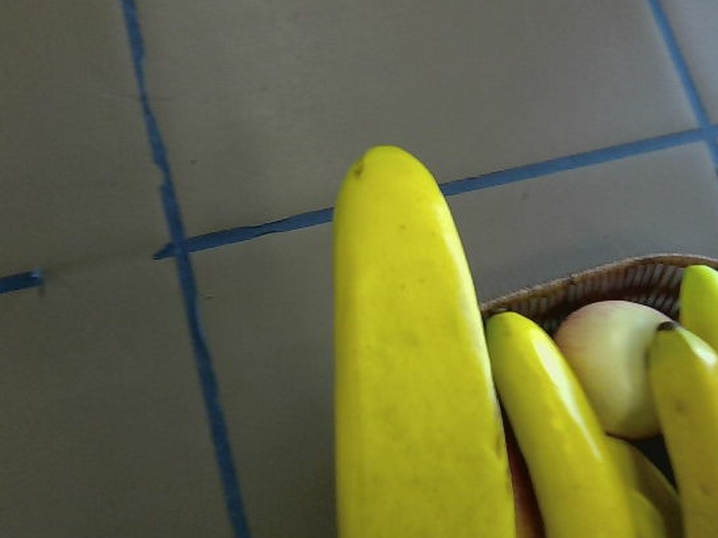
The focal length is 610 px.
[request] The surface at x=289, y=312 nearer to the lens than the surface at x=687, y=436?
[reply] nope
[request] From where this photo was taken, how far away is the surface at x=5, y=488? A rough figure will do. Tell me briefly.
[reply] Around 14 in.
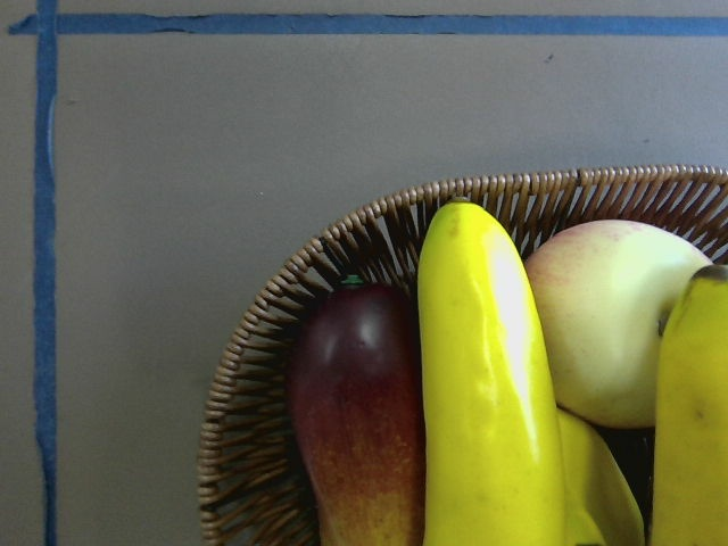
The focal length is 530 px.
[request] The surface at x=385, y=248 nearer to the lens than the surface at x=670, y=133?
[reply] yep
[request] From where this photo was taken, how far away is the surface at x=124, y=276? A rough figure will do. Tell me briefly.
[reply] Around 10 in.
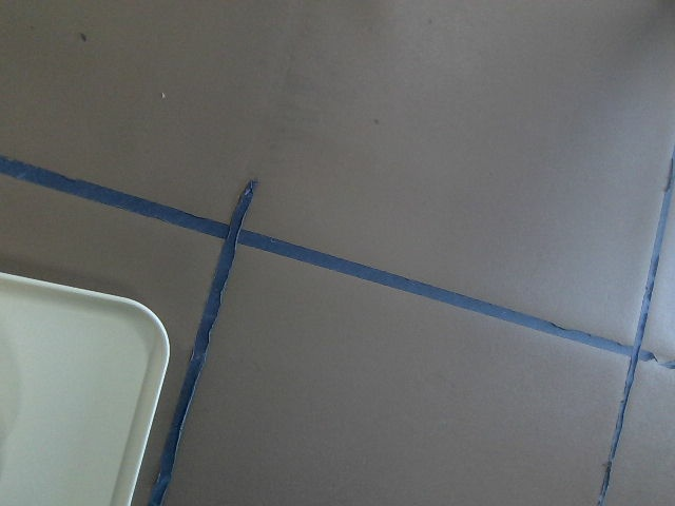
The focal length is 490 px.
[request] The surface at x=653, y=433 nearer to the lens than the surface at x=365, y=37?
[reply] nope
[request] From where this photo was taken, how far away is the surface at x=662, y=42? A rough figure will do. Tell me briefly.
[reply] Around 19 in.
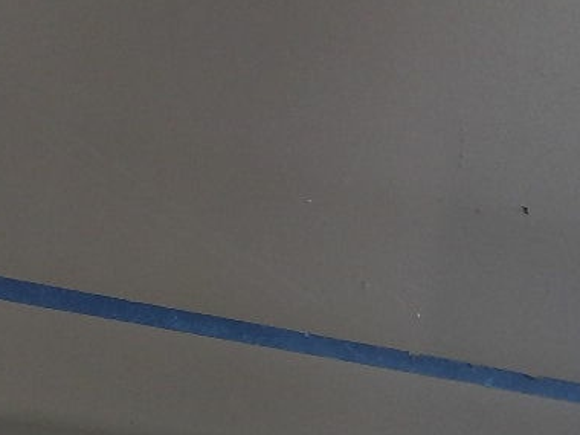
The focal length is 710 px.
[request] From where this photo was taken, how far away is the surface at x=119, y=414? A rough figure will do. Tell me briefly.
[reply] Around 12 in.
